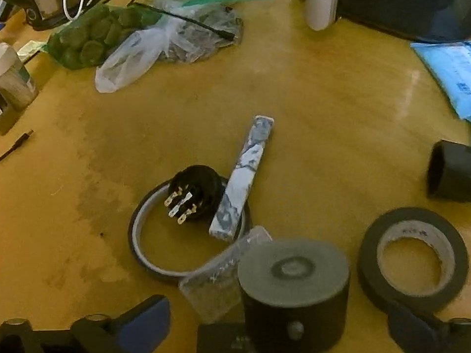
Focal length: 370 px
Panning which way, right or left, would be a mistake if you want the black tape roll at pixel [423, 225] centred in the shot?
left
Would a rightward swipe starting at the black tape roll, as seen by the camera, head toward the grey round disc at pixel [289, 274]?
no
